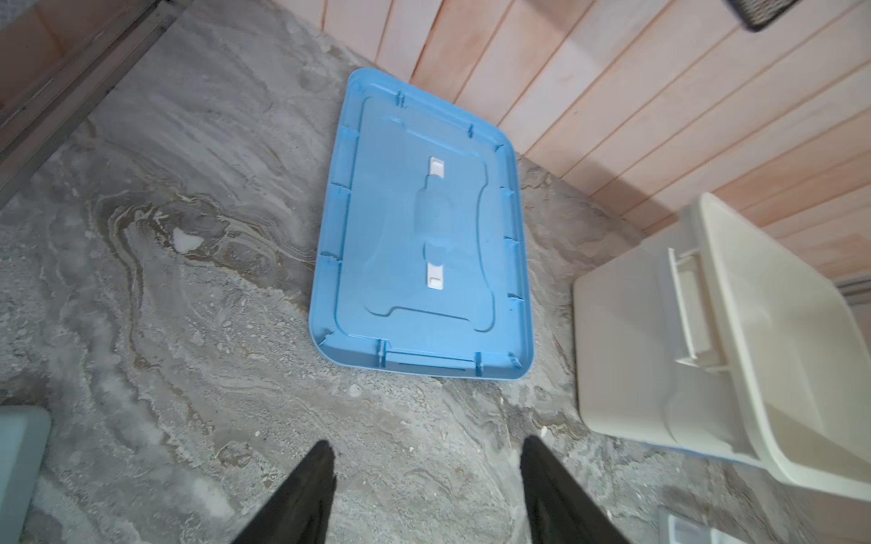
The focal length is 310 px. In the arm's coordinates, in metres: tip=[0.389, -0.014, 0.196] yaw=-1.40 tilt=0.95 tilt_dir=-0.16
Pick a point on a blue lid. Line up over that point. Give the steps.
Blue lid: pixel (422, 288)
Spot straight below the gripper: (328, 436)
Offset right in the picture ≈ 0.077 m
Offset up in the picture ≈ 0.131 m
Picture right, in the arm's axes = (cos(yaw), sin(yaw)) = (cos(-1.40), sin(-1.40)) = (0.170, -0.985)
Picture up, in the arm's axes = (-sin(yaw), cos(yaw)) = (0.985, 0.170)
Move = offset right × picture right + offset up × picture up = 0.077 × (0.170, -0.985) + 0.131 × (0.985, 0.170) = (0.142, -0.054) m
Target = tip + move = (0.389, -0.014) + (0.142, -0.054) = (0.531, -0.068) m
Length of the move = √(0.142² + (-0.054)²) = 0.152 m
Lined up to begin with (within 0.02 m)? 0.152 ≥ 0.02, so no
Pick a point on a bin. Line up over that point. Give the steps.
Bin: pixel (724, 361)
Spot straight below the gripper: (328, 436)
Offset right in the picture ≈ 0.269 m
Offset up in the picture ≈ 0.050 m
Picture right, in the arm's axes = (cos(yaw), sin(yaw)) = (cos(-1.40), sin(-1.40)) = (0.170, -0.985)
Picture up, in the arm's axes = (-sin(yaw), cos(yaw)) = (0.985, 0.170)
Move = offset right × picture right + offset up × picture up = 0.269 × (0.170, -0.985) + 0.050 × (0.985, 0.170) = (0.095, -0.256) m
Target = tip + move = (0.389, -0.014) + (0.095, -0.256) = (0.484, -0.270) m
Length of the move = √(0.095² + (-0.256)²) = 0.273 m
Lined up to begin with (within 0.02 m)? 0.273 ≥ 0.02, so no
